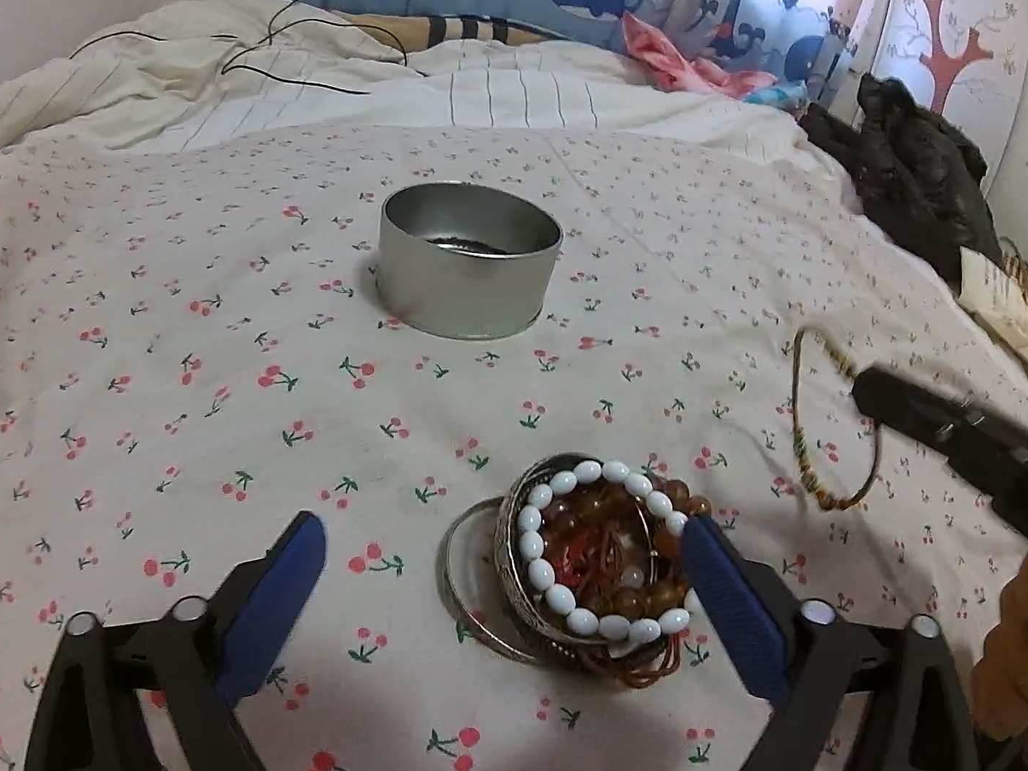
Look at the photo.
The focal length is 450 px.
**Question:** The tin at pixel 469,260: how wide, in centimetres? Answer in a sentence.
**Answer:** For the tin at pixel 469,260, the width is 9.1 cm.

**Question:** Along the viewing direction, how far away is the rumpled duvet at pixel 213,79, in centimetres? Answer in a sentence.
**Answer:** The estimated depth of the rumpled duvet at pixel 213,79 from the camera is 47.6 cm.

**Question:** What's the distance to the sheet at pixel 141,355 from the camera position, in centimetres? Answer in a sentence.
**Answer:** The depth of the sheet at pixel 141,355 is 17.9 cm.

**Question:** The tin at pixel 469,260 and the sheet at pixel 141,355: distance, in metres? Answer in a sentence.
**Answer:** As the crow flies, the tin at pixel 469,260 to the sheet at pixel 141,355 is 0.181 m.

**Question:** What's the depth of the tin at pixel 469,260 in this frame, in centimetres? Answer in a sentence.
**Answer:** The tin at pixel 469,260 lies at roughly 19.9 cm from the camera.

